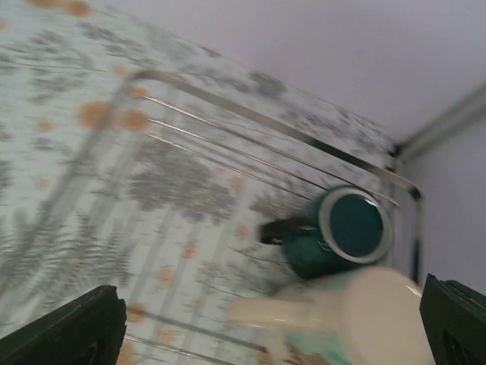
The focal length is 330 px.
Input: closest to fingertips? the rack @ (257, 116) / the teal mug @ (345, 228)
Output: The teal mug.
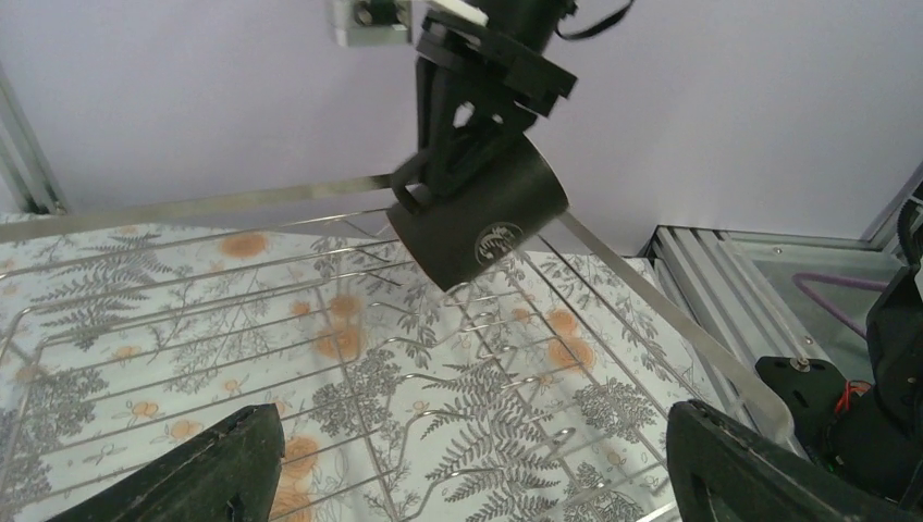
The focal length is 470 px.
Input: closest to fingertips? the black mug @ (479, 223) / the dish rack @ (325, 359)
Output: The black mug.
